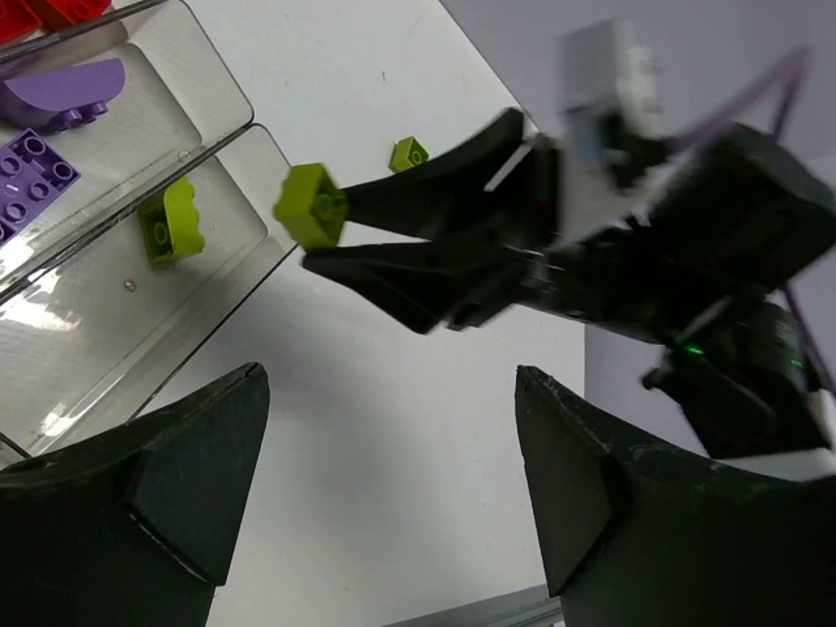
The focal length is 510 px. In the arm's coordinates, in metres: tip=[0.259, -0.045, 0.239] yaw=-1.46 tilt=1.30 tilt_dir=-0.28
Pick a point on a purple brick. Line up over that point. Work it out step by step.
Purple brick: at (35, 175)
Going straight down, the gripper lands at: (72, 399)
Error right in the picture: about -0.041 m
Error up in the picture: about 0.111 m
Picture right, in the arm's axes = (cos(yaw), sin(yaw)) = (cos(-1.46), sin(-1.46)) = (0.111, -0.994)
Picture up, in the arm's axes = (-sin(yaw), cos(yaw)) = (0.994, 0.111)
Move = error right * picture right + error up * picture up = -0.041 * (0.111, -0.994) + 0.111 * (0.994, 0.111) = (0.106, 0.053) m
Goal = tip + move = (0.259, -0.045) + (0.106, 0.053) = (0.365, 0.008) m
Length of the move = sqrt(0.106^2 + 0.053^2) = 0.119 m
Lined up before moving (within 0.02 m)? 0.119 >= 0.02, so no
